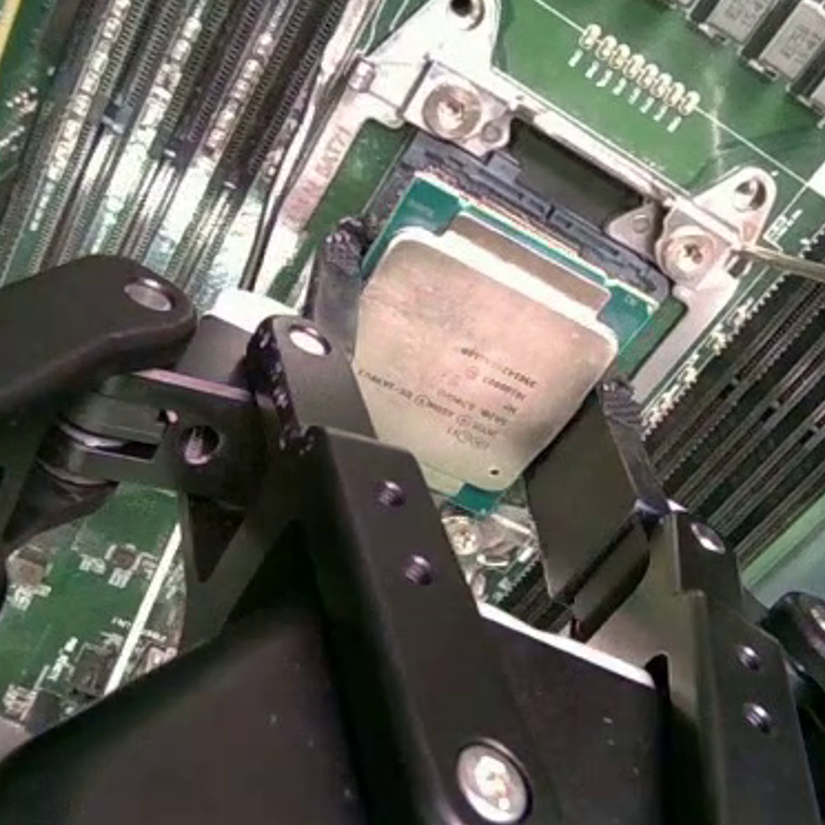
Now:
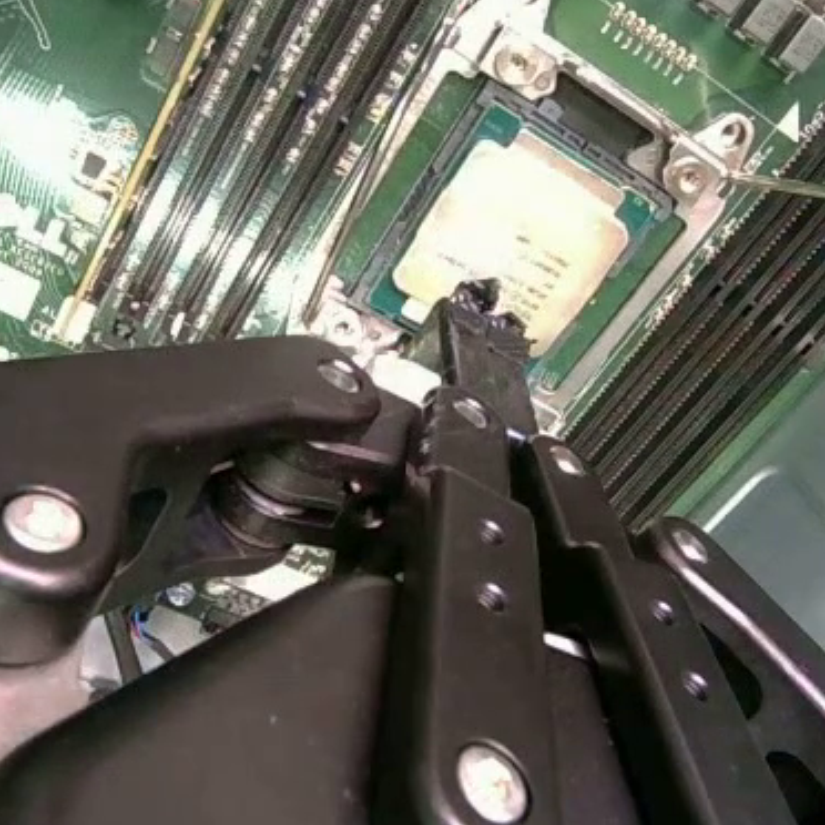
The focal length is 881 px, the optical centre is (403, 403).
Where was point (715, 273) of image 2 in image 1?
[726, 369]
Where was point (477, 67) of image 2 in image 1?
[403, 115]
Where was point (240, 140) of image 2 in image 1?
[99, 212]
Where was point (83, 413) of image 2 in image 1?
on the gripper
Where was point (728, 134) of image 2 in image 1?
[743, 193]
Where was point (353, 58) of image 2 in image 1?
[239, 104]
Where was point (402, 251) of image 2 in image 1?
hidden
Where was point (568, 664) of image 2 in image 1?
on the gripper
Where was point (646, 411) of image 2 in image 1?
hidden
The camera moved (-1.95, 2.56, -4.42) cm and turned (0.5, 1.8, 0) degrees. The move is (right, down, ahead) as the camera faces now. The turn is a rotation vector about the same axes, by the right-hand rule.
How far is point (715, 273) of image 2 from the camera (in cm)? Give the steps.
In image 1: (726, 369)
Lens distortion: small
Without the rotation = (726, 369) rotated by (-0.5, -1.8, 0) degrees = (695, 377)
Parallax in y = 377 - 273 = 104 px
Pixels from centre = 377 - 403 = -26 px
Depth = (focal length * move down - pixels from centre * move ahead) / parallax = (881 * 2.56 - (-26) * (-4.42)) / 104 = (2255.36 - 114.92) / 104 = 2140.44 / 104 = 20.6 cm
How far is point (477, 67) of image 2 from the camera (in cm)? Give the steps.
In image 1: (403, 115)
Lens distortion: small
Without the rotation = (403, 115) rotated by (-0.5, -1.8, 0) degrees = (375, 123)
Parallax in x = 375 - 477 = -102 px
Pixels from centre = 375 - 403 = -28 px
Depth = (focal length * move right - pixels from centre * move ahead) / parallax = (881 * (-1.95) - (-28) * (-4.42)) / (-102) = (-1717.95 - 123.76) / (-102) = -1841.71 / (-102) = 18.1 cm
